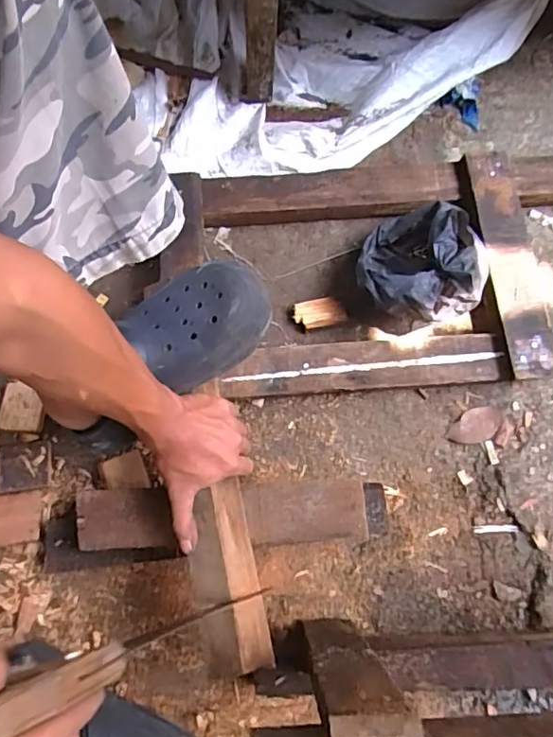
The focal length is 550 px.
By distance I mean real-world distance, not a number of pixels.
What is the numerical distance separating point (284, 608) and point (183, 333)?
37.7 cm

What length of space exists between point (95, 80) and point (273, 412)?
0.51 m

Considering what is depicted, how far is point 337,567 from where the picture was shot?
72.6cm

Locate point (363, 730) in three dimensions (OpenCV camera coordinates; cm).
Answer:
(5.4, 23.2, 38.9)

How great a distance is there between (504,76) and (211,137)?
496mm

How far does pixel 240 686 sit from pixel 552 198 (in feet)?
2.52

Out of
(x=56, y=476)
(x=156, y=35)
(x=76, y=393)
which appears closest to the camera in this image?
(x=76, y=393)

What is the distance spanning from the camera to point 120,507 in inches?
24.73

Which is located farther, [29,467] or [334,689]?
[29,467]

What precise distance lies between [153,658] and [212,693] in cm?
7.8

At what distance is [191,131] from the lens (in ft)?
2.63

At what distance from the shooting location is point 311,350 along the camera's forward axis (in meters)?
0.73

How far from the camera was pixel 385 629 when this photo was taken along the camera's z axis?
2.341ft

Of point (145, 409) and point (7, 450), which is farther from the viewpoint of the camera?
point (7, 450)

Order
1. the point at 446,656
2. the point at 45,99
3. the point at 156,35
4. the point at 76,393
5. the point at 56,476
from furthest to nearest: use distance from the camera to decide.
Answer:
the point at 156,35 > the point at 56,476 > the point at 446,656 > the point at 76,393 > the point at 45,99

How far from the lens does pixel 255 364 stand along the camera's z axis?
72.1cm

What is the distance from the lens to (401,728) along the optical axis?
1.283 feet

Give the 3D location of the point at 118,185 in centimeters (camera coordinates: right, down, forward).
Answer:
(-11.0, -12.7, 36.4)

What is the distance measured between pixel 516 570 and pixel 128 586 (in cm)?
48.1

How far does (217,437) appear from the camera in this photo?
22.47 inches

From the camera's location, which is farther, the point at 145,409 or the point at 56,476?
the point at 56,476

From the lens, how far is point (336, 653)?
54.5cm

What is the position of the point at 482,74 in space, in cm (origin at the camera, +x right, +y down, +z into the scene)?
(33.0, -47.5, 86.9)
